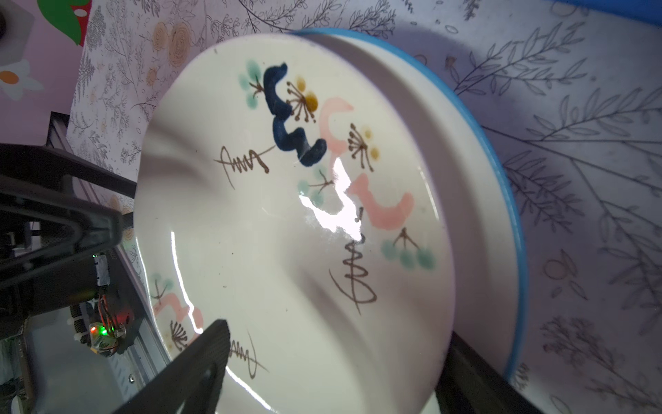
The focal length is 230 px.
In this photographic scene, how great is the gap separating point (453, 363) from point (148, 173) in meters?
0.189

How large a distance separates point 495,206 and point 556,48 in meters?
0.075

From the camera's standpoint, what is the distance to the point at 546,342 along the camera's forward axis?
0.320ft

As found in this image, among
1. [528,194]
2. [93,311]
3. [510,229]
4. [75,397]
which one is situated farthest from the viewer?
[75,397]

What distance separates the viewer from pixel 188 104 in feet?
0.439

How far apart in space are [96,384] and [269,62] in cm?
47.6

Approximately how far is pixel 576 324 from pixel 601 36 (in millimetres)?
106

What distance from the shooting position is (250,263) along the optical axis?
142mm

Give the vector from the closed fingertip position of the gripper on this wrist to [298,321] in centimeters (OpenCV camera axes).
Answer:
(-1.4, 1.1, 3.2)

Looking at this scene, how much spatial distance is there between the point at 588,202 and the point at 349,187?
0.094 m

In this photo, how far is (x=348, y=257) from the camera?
108 mm

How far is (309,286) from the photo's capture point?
12.4 cm

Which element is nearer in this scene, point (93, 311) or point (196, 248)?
point (196, 248)

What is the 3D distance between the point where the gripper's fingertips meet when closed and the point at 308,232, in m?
0.045

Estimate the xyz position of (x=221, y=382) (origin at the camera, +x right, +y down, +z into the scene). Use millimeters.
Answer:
(-40, 64, 88)

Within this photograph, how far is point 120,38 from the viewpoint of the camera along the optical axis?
0.946ft

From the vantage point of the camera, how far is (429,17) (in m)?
0.118

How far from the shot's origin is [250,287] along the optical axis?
143 millimetres

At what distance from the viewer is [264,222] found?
0.442ft

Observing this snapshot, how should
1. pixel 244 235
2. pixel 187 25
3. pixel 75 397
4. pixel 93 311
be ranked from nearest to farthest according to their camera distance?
pixel 244 235, pixel 187 25, pixel 93 311, pixel 75 397

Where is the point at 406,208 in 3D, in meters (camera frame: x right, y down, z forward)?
(0.029, 0.002, 0.084)

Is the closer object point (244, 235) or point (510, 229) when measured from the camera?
point (510, 229)

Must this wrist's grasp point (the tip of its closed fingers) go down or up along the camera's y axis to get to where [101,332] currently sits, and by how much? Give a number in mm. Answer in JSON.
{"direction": "down", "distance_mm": 93}

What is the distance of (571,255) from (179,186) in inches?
8.18

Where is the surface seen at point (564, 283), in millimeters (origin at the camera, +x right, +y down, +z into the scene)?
(97, 31, 95)

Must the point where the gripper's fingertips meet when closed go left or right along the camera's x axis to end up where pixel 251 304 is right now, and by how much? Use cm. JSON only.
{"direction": "left", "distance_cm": 4.5}

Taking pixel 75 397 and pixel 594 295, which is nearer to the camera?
pixel 594 295
